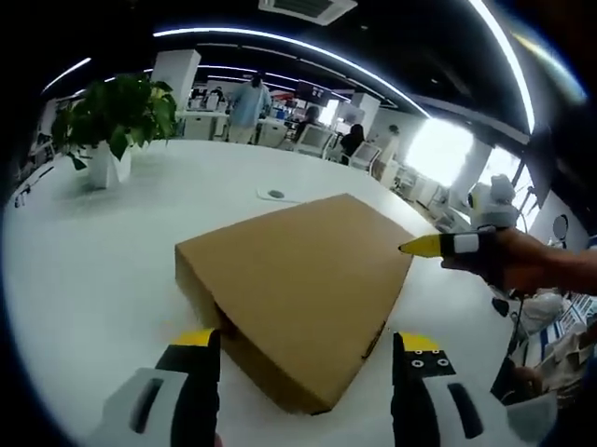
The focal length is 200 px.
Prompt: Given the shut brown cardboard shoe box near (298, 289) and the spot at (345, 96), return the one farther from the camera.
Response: the spot at (345, 96)

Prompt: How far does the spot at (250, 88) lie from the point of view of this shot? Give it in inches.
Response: 71.6 inches

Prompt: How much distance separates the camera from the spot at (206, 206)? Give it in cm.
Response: 34.4 centimeters

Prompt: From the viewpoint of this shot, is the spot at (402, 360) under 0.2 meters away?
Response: yes

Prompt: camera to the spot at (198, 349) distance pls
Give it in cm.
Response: 7.6 centimeters

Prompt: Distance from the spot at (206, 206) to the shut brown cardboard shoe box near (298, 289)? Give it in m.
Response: 0.303 meters

